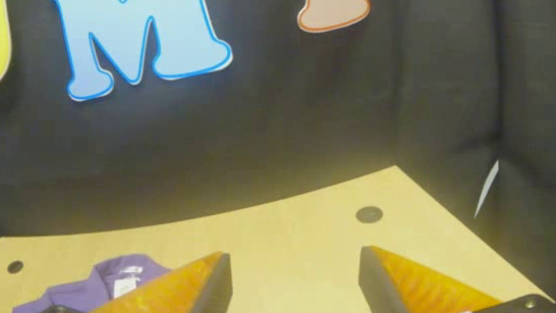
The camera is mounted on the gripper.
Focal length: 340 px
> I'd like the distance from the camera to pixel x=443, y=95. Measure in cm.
66.3 cm.
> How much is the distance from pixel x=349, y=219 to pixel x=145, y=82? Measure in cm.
50.3 cm.
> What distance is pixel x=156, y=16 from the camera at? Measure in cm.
51.4 cm.
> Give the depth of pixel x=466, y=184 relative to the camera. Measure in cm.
75.6 cm.
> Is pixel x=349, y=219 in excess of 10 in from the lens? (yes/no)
Yes.
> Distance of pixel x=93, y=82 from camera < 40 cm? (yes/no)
No.
